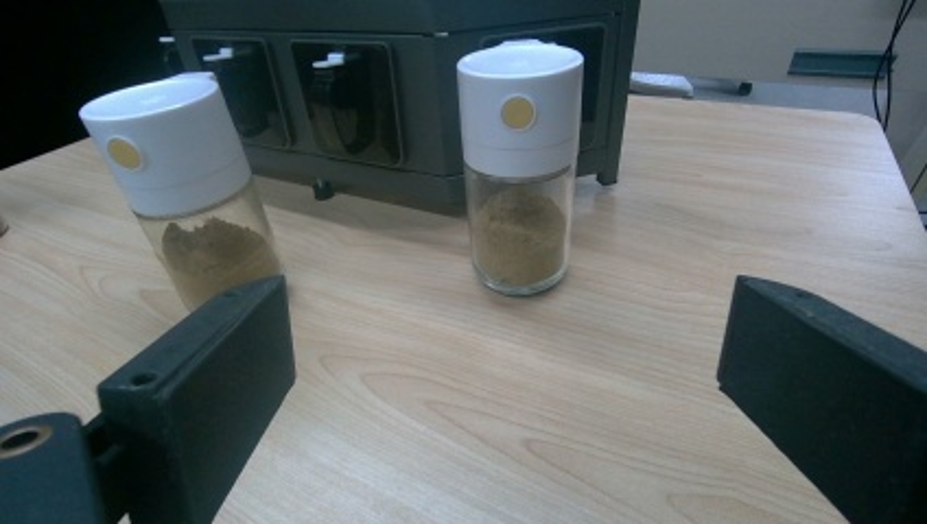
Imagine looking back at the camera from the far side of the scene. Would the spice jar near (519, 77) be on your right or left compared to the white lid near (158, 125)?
left
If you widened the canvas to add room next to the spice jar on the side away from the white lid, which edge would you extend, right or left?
right
